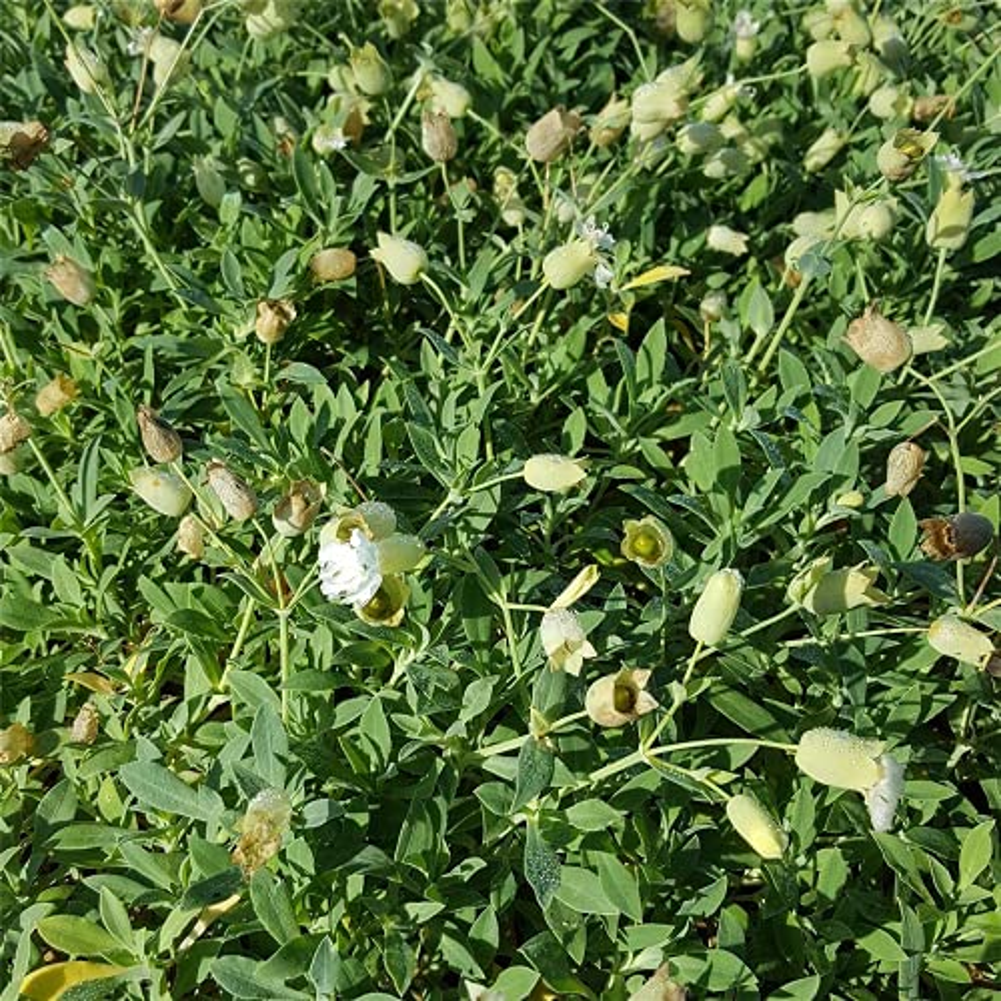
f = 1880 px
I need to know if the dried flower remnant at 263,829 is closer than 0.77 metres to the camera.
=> yes
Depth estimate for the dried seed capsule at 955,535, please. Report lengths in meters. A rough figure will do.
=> 0.42 metres
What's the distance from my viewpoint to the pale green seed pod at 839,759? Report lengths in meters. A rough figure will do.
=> 0.38 metres
